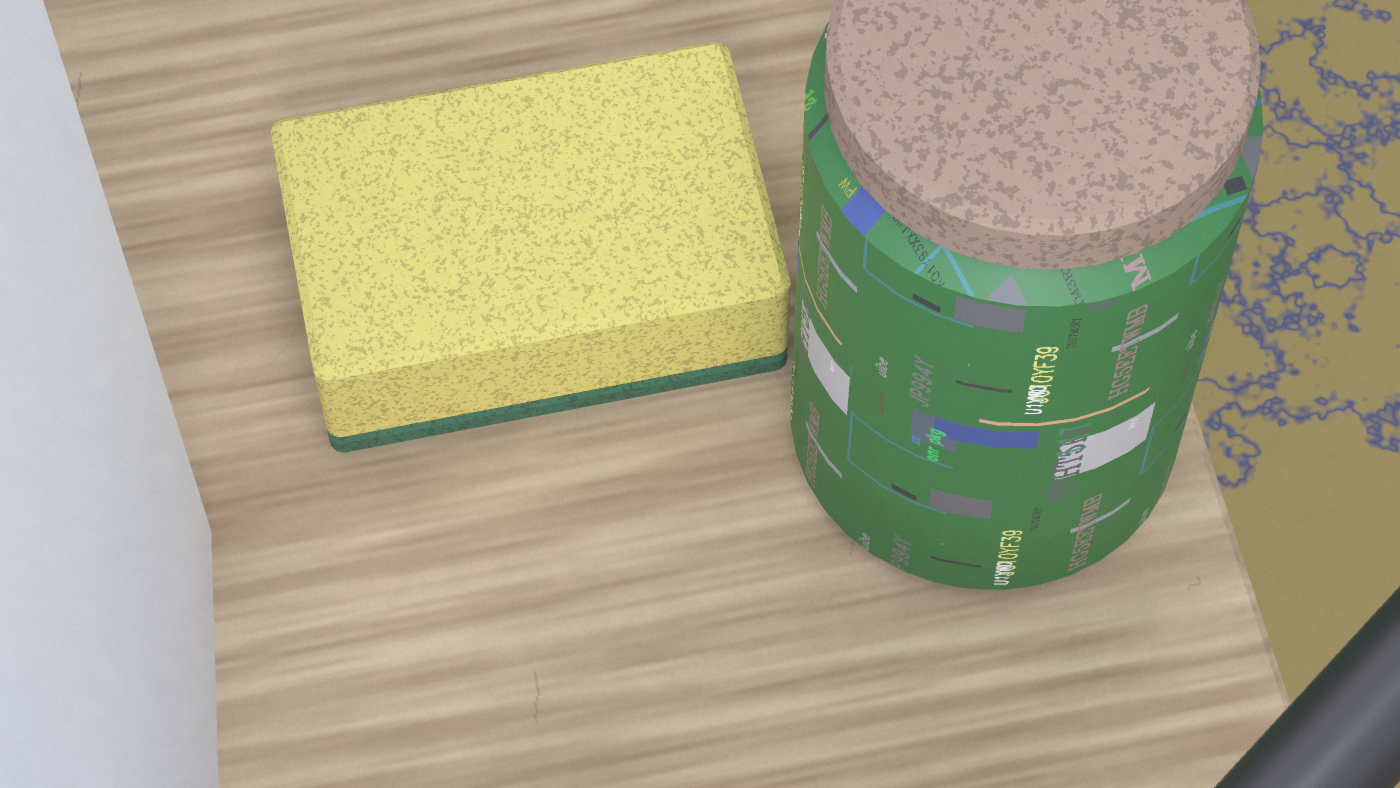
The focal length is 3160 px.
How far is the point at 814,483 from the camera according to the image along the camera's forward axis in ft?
2.128

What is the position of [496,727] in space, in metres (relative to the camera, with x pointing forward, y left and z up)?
(0.634, 0.041, -0.067)

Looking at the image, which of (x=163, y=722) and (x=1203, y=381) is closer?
(x=163, y=722)

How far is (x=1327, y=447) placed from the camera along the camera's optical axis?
150.4cm

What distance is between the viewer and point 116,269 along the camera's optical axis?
21.53 inches

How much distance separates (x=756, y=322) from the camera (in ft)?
2.139

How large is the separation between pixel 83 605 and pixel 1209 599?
0.261 meters

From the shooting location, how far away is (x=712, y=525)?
0.656 metres

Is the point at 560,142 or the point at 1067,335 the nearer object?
the point at 1067,335

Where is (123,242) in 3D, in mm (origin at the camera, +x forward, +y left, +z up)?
(689, 126, 33)

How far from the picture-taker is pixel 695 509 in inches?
25.89

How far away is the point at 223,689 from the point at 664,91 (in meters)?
0.155

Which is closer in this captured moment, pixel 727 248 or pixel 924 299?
pixel 924 299

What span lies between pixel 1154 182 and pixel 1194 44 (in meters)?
0.029

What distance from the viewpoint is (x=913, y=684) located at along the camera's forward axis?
639 mm

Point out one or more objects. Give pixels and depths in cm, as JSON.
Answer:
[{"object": "sponge", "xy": [532, 246], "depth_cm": 64.8}]

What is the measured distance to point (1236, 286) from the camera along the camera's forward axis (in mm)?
1547

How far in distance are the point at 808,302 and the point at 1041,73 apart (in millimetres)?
78
